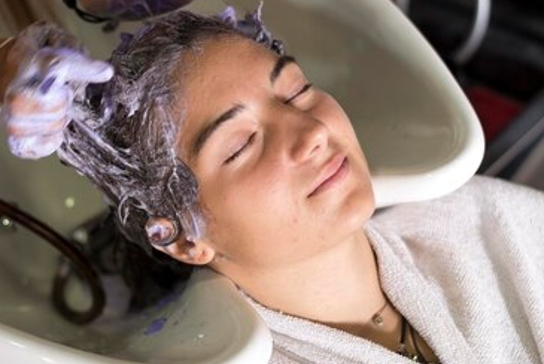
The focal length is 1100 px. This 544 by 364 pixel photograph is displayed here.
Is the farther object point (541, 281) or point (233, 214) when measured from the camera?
point (541, 281)

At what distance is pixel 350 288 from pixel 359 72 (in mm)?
255

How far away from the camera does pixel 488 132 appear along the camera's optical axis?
177 centimetres

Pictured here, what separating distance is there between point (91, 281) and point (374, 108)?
375mm

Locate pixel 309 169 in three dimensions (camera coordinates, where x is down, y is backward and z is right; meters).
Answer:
(-0.01, -1.02, 0.03)

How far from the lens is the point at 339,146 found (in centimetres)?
105

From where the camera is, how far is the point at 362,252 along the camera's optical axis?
1174mm

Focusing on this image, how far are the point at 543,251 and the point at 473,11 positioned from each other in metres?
0.67

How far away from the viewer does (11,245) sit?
1.29 metres

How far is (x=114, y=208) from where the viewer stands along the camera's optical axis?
1128 mm

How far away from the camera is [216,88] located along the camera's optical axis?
3.33 ft

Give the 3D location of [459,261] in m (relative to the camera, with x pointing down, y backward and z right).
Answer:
(0.09, -1.25, 0.21)

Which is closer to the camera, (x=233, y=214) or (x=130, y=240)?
(x=233, y=214)

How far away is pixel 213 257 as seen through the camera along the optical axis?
110cm

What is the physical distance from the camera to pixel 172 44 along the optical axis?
3.42ft

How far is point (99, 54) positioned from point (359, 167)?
0.41 metres

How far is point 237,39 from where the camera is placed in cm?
105

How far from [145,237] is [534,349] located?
44cm

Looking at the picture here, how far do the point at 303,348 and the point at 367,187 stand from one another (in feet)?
0.64

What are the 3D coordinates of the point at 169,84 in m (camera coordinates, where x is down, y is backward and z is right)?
(-0.09, -1.02, -0.10)
